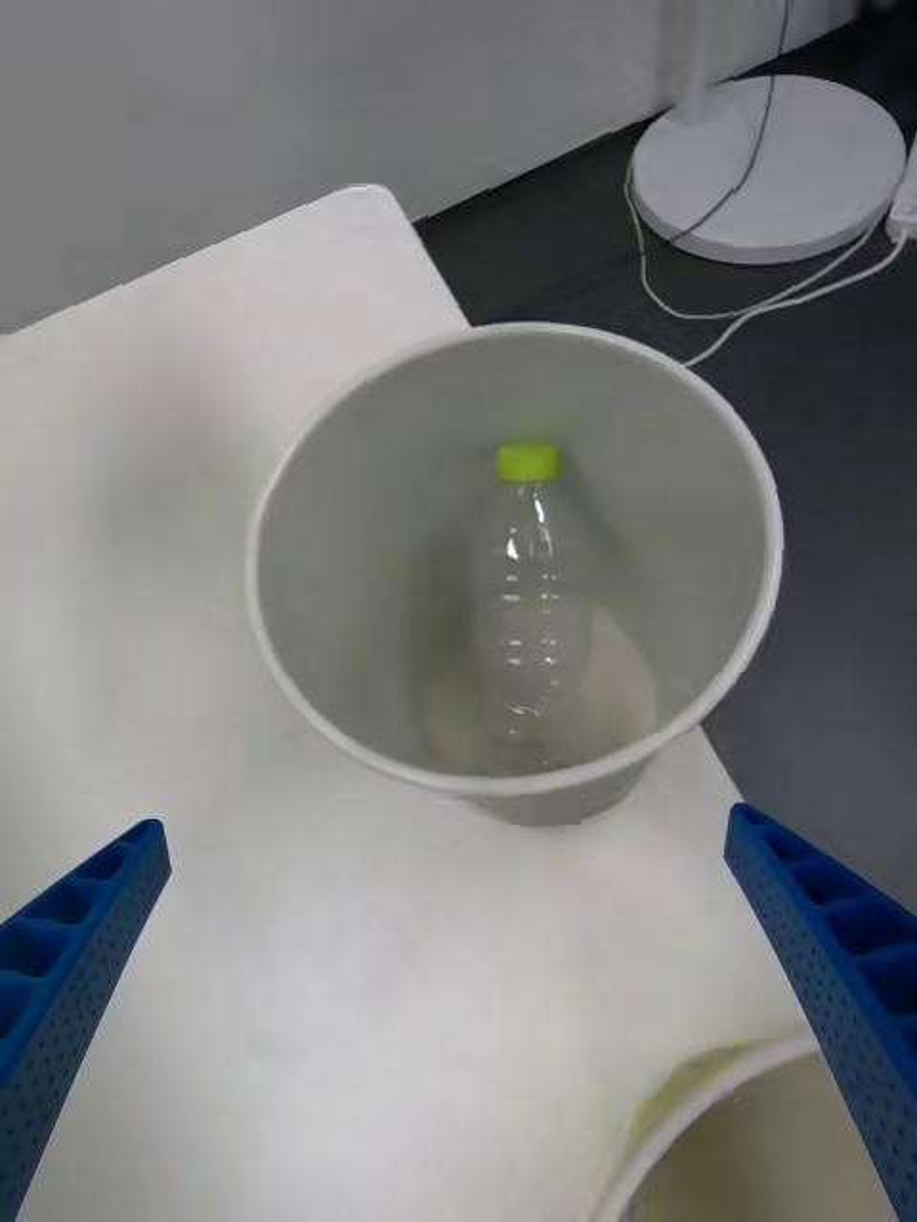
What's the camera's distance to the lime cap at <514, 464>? Approx. 36.7 cm
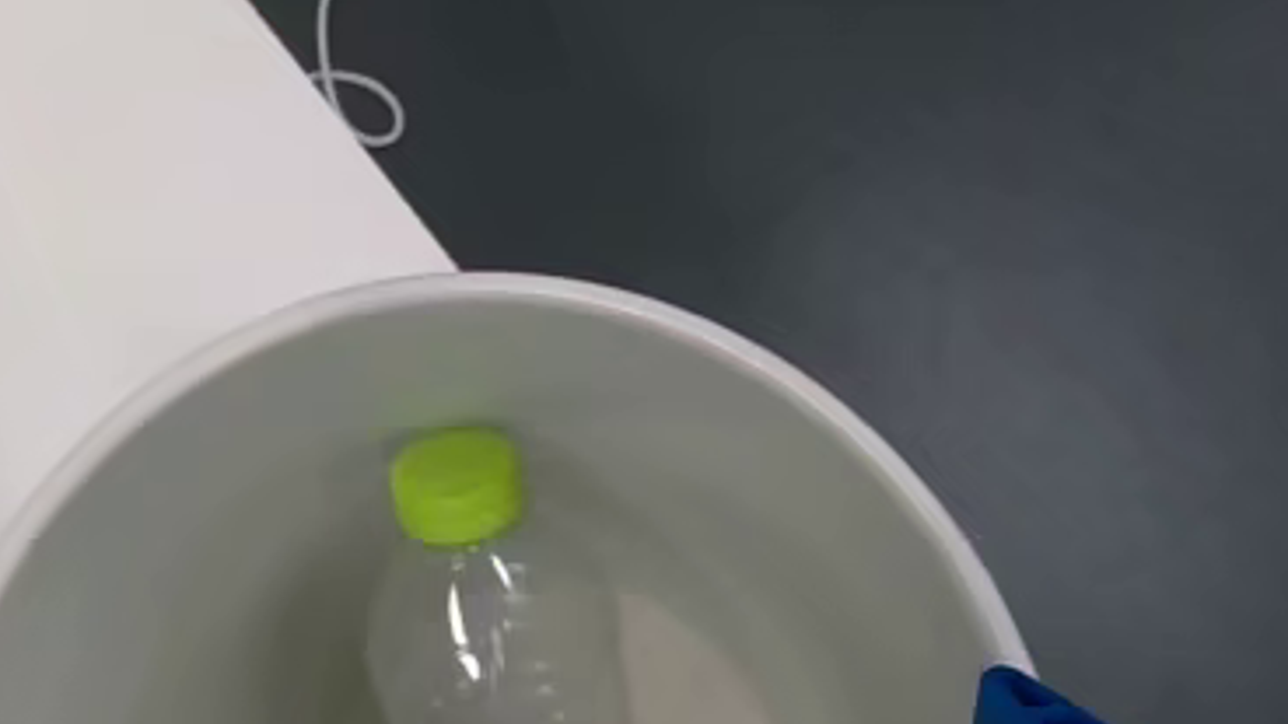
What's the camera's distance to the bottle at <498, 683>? Approx. 34.1 cm
